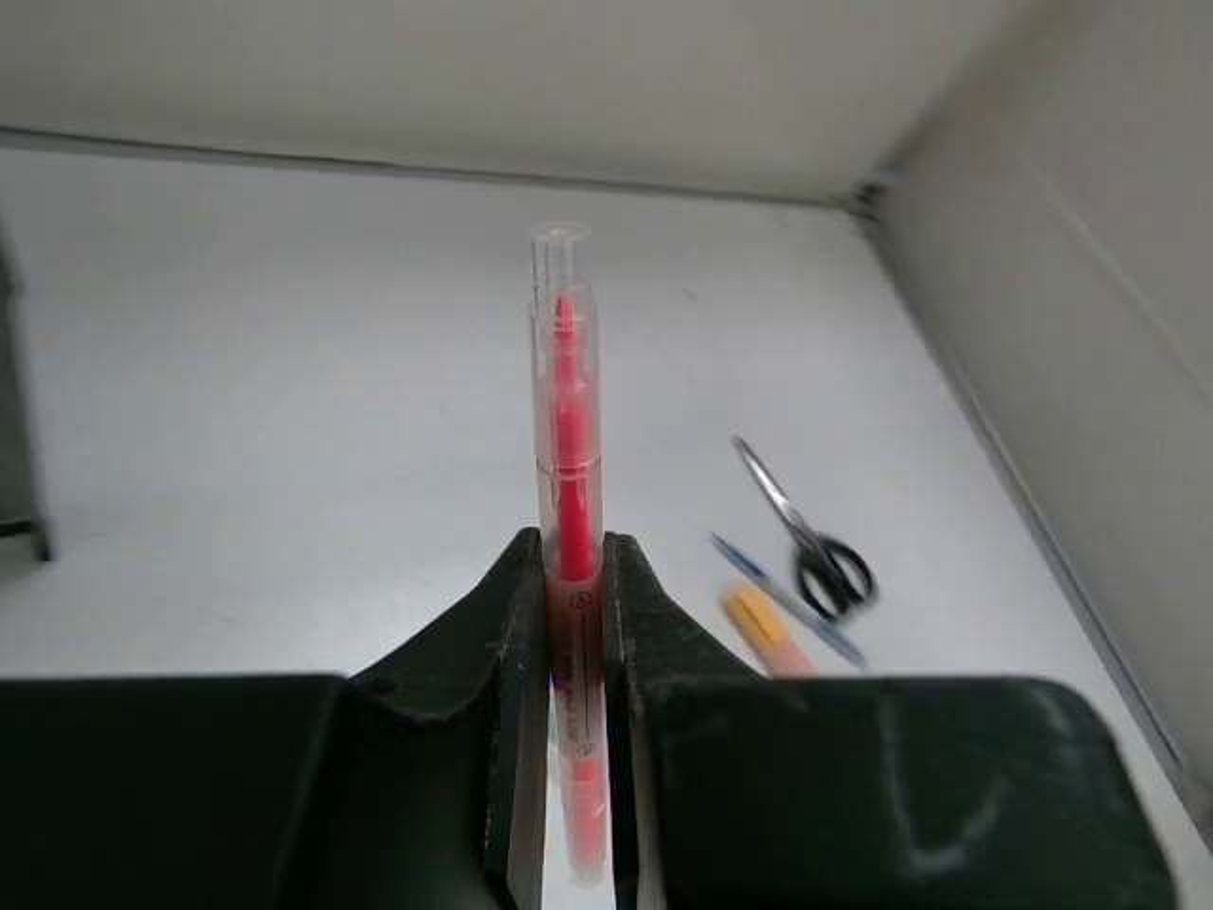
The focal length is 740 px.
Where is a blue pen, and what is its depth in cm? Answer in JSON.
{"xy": [747, 567], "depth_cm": 52.3}
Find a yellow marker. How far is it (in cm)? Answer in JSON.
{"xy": [751, 611], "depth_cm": 49.4}
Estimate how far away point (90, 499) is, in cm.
38.3
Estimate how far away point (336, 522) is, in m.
0.428
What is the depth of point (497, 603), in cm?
10.2
